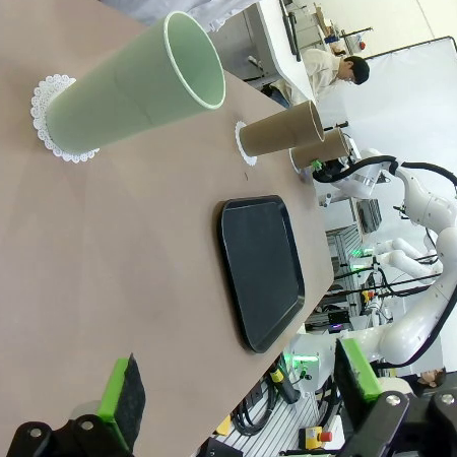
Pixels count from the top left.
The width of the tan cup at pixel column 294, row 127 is 3 inches.
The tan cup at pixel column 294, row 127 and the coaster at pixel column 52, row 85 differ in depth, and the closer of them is the coaster.
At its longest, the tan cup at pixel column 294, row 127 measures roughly 7 inches.
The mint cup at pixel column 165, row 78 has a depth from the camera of 10 inches.
